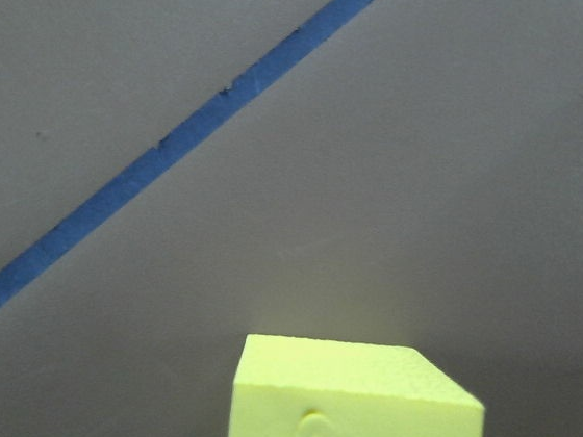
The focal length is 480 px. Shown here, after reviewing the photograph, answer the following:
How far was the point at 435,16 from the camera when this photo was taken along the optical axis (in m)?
0.182

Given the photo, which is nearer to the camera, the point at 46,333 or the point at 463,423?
the point at 463,423

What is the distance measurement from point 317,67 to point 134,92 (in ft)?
0.217

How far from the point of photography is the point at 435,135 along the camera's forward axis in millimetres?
179

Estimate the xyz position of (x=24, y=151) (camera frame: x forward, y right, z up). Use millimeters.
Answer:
(172, -94, 24)

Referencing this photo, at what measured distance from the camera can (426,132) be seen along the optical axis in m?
0.179

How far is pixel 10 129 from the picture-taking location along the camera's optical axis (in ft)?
0.563

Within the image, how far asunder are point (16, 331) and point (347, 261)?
11.8 cm

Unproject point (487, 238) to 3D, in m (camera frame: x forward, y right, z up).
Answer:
(0.177, 0.072, -0.007)

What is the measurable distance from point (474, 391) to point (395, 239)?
0.062 m

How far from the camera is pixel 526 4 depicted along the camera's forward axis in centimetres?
18.3

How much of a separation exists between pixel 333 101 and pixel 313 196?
1.40 inches

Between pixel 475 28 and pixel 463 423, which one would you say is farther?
pixel 475 28

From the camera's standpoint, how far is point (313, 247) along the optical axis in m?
0.174

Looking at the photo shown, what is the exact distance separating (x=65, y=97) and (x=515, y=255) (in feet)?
0.566

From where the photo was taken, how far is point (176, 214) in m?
0.173

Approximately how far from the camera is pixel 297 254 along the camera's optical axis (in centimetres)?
17.4

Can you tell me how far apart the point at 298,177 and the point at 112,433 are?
0.363 feet

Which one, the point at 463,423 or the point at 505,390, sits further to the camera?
the point at 505,390

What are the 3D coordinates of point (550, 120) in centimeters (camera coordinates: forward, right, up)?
(18.1, 9.7, 3.7)

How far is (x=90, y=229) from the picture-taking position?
0.171m
